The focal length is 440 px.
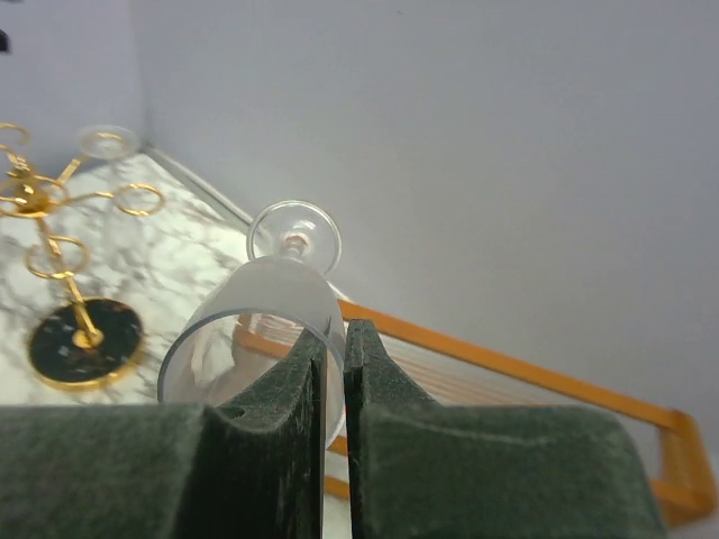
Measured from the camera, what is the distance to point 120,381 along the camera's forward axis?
65.3 cm

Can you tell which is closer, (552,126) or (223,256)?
(552,126)

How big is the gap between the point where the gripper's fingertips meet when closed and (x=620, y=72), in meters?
0.44

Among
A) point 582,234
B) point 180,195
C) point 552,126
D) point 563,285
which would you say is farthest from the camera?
point 180,195

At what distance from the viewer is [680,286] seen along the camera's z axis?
19.61 inches

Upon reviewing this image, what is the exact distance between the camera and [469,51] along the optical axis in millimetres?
513

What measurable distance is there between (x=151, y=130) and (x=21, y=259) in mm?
425

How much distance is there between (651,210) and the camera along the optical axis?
477 millimetres

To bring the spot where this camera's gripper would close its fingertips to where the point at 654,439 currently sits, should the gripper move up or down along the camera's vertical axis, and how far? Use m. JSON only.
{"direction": "down", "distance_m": 0.169}

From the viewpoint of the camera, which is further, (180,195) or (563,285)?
(180,195)

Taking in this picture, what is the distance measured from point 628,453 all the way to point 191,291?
0.82 metres

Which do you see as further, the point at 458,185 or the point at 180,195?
the point at 180,195

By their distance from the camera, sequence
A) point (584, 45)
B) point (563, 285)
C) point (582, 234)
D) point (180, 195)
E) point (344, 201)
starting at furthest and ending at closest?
point (180, 195) → point (344, 201) → point (563, 285) → point (582, 234) → point (584, 45)

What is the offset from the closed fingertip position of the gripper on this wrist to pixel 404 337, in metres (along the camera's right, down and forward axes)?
(0.052, 0.051, 0.315)

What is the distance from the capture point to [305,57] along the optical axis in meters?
0.66

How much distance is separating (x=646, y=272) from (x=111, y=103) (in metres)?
1.02

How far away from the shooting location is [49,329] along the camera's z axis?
2.154ft

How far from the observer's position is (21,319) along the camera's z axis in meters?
0.68

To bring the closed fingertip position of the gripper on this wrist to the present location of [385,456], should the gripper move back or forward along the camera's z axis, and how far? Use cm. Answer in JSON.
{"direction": "back", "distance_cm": 11.7}

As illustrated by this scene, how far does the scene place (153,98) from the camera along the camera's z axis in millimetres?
952

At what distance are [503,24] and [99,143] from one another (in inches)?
19.34

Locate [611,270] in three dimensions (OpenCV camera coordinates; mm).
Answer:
(306, -2, 537)

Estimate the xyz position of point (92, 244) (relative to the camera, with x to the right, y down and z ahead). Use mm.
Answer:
(-493, -50, 803)

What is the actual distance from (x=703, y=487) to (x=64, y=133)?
1140 millimetres

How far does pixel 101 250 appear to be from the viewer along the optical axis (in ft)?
2.61

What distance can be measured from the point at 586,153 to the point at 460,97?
0.17m

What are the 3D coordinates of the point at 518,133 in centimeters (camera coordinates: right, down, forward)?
(18.7, -16.5, 52.5)
